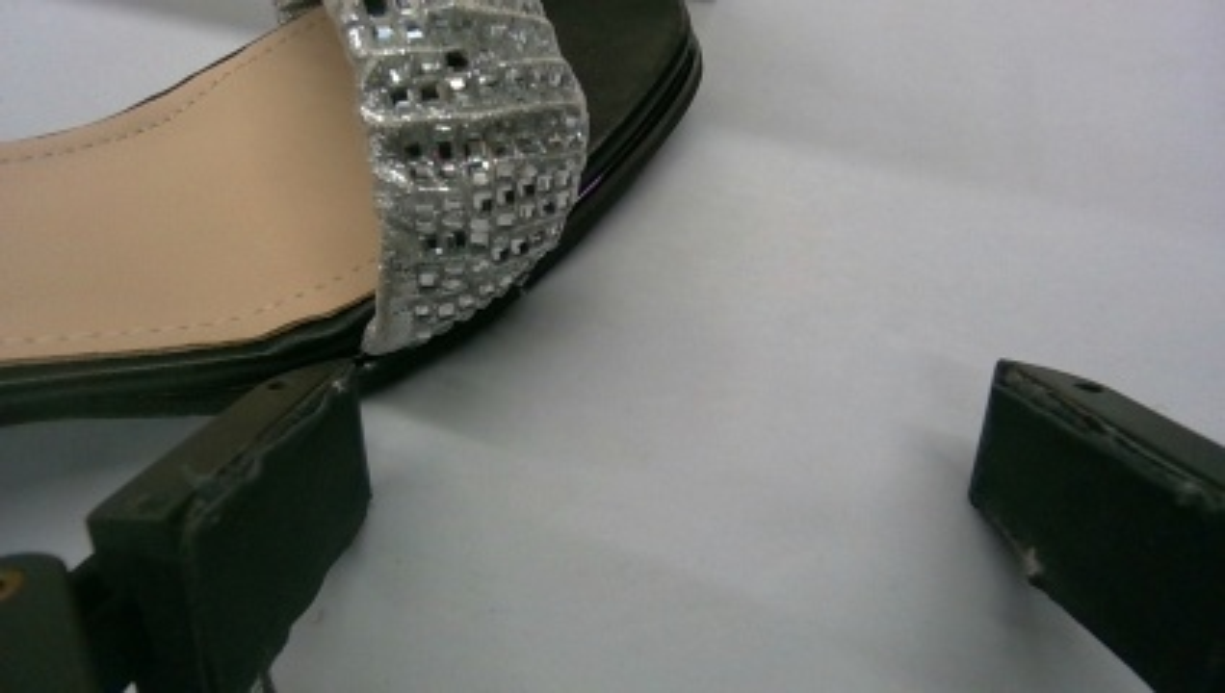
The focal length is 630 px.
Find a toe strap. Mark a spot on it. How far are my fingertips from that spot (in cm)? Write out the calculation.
Where the fingertips would meet: pixel (661, 382), depth ≈ 11.2 cm
Toe strap: pixel (472, 160), depth ≈ 7.7 cm
Forward = object depth - fingertip depth = 7.7 - 11.2 = -3.5 cm
Right of the fingertips ≈ -2.6 cm
Down from the fingertips ≈ -2.9 cm
Distance = sqrt(forward^2 + right^2 + down^2) = sqrt((-3.5)^2 + (-2.6)^2 + (-2.9)^2) = 5.2 cm
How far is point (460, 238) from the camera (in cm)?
8.1
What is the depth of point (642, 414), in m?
0.107
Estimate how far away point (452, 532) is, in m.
0.097
